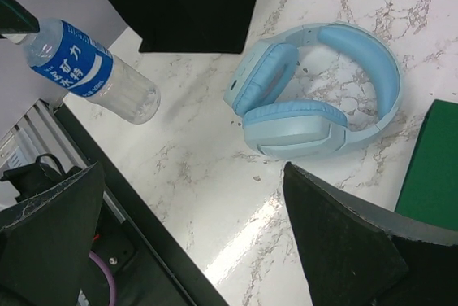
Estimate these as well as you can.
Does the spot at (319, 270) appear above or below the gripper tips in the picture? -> Below.
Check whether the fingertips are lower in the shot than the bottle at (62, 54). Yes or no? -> Yes.
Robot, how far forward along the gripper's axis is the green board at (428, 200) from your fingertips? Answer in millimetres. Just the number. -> 60
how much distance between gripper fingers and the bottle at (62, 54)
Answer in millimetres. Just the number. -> 235
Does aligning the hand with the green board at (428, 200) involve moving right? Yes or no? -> Yes.
